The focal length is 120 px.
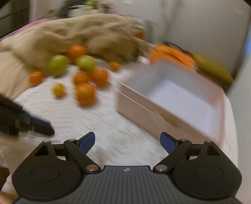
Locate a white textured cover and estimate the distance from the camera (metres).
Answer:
(109,125), 0.204 metres

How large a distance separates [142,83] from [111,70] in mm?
125

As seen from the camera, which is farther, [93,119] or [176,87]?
[176,87]

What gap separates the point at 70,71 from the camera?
32.7 cm

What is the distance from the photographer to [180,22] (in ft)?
4.068

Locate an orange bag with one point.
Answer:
(172,53)

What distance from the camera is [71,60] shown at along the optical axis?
35.5cm

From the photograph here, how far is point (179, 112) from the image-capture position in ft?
0.795

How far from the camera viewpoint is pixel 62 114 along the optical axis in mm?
210

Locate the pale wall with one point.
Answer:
(196, 19)

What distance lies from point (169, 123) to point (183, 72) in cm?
19.6

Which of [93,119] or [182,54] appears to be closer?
[93,119]

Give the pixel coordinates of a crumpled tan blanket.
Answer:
(81,34)

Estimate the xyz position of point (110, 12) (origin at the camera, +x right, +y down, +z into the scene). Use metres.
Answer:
(-0.279, -1.607, 1.521)

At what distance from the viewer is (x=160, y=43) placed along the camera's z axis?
1.563 m

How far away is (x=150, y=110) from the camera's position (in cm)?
16.7

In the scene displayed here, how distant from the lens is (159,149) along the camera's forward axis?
7.01 inches

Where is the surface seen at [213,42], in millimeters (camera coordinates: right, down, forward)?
(1237, -899, 1141)

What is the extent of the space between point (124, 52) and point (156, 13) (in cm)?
162.2

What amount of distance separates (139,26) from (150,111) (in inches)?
31.09

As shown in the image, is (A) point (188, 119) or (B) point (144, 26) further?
(B) point (144, 26)
